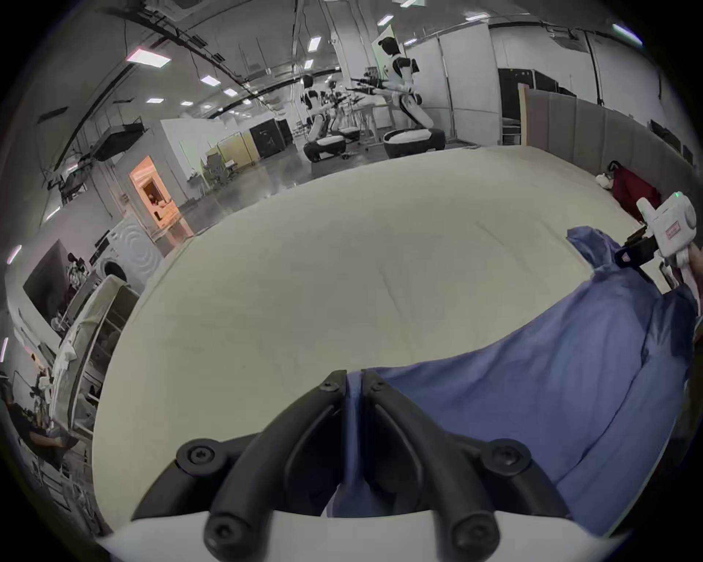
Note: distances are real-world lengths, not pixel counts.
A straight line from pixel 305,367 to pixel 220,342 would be 6.5 in long.
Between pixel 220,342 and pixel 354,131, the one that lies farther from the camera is pixel 354,131.
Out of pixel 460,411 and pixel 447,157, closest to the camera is pixel 460,411.
